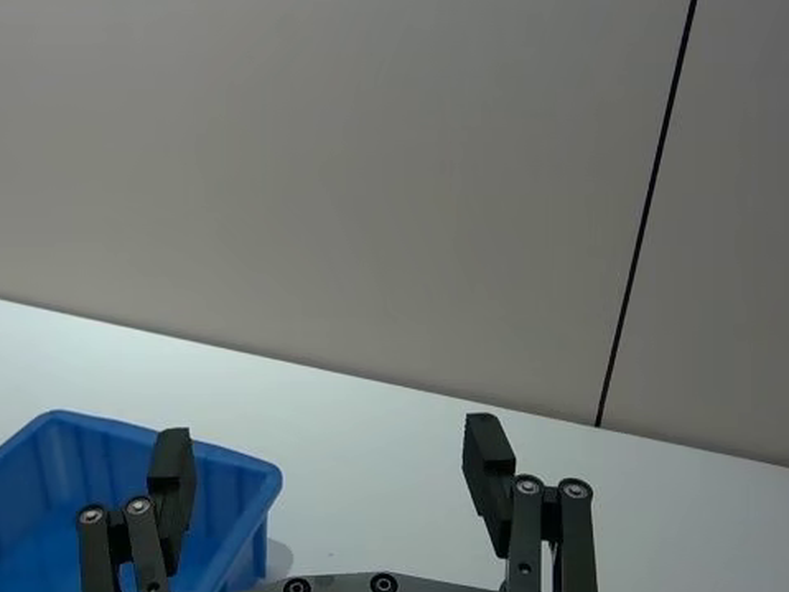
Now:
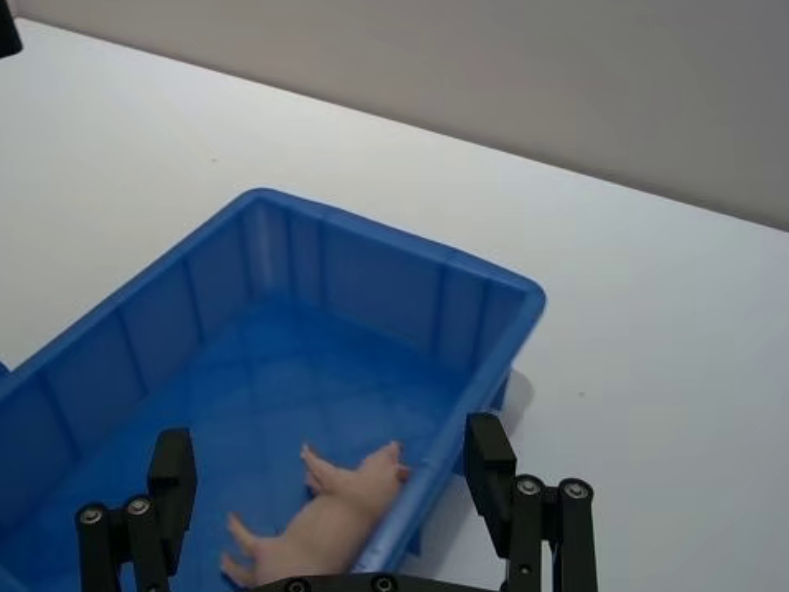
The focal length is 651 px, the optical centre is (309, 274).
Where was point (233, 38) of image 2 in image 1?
[35, 276]
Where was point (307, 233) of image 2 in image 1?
[94, 446]
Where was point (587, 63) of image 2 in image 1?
[321, 287]
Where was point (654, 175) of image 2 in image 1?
[385, 368]
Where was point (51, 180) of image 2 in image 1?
out of view
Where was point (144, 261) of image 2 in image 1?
out of view
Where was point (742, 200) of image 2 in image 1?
[447, 381]
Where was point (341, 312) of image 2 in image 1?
hidden
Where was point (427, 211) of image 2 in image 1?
[207, 415]
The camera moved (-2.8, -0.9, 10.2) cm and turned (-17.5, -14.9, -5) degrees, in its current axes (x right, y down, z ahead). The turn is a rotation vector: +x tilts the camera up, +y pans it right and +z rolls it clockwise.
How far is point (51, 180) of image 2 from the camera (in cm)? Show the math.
Same point in image 1: out of view, so can't triangulate
Depth by eye ≈ 53.2 cm
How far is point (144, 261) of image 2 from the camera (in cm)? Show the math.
Same point in image 1: out of view, so can't triangulate
Depth by eye ≈ 45.1 cm
